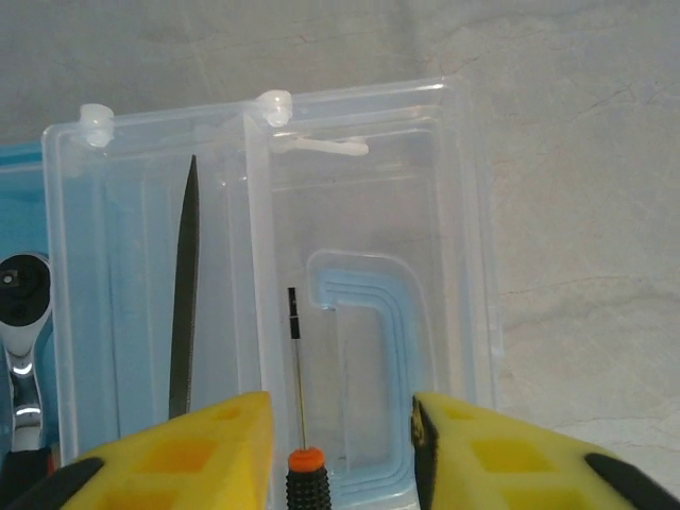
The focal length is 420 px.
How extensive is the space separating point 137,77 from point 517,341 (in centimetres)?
27.9

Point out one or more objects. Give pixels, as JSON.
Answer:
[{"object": "orange-black screwdriver", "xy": [305, 483]}]

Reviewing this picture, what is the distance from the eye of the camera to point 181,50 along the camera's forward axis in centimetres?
25.8

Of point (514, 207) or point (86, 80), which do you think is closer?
point (514, 207)

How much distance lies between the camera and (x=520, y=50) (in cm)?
23.4

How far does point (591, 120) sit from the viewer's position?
228 millimetres

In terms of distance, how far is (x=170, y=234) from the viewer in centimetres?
25.5

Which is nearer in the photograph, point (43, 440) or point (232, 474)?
point (232, 474)

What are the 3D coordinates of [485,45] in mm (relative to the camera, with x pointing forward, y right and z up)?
(236, 85, 120)

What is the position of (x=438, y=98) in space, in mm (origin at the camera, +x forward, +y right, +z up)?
(238, 59, 91)

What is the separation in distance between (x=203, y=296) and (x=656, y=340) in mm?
254

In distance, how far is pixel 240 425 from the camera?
74mm

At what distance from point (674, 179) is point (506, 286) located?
0.346 ft

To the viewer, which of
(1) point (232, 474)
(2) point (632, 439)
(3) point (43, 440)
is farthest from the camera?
(2) point (632, 439)

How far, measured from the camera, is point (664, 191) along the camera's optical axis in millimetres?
223

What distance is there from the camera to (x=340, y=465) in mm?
239

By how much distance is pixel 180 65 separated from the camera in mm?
258

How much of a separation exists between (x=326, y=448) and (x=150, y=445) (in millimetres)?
191
